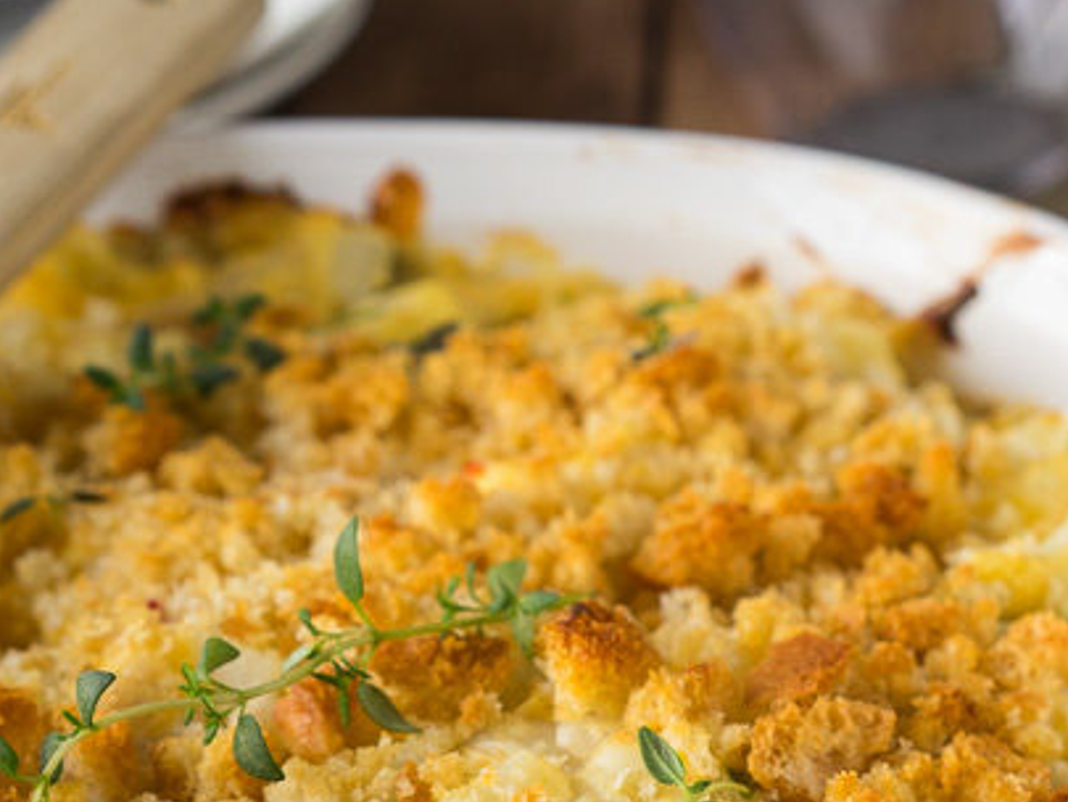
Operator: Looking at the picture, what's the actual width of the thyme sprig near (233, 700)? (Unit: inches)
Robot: 0.8
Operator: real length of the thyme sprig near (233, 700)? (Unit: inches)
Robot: 2.9
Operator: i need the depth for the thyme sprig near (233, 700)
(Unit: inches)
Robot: 20.9
